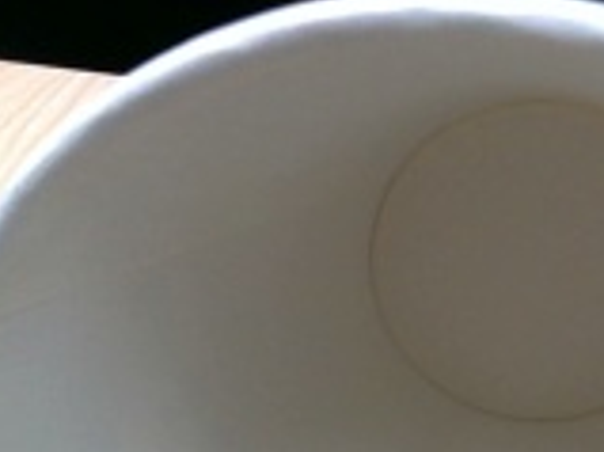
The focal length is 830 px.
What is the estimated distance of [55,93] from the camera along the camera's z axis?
52.2 cm

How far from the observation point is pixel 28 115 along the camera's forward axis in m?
0.488

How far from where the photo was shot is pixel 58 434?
0.245 ft

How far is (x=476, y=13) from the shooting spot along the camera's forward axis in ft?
0.161
